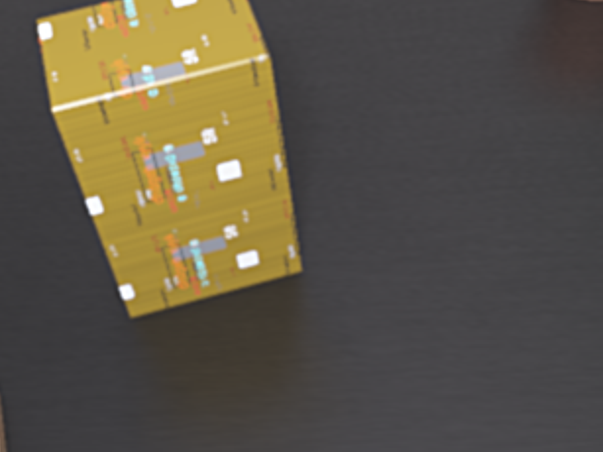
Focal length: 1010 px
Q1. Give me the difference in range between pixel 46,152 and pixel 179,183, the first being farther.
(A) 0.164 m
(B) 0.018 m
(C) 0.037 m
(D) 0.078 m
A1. A

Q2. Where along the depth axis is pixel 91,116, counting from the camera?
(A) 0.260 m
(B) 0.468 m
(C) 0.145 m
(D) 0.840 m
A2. B

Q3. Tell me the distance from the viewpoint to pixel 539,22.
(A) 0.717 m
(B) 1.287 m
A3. A

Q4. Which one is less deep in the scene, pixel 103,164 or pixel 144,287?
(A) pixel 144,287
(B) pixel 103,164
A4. B

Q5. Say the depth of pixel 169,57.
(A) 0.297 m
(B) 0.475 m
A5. B

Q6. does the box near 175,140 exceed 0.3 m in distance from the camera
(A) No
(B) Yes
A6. B

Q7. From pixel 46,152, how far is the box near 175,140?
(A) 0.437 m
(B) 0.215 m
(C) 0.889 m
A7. B

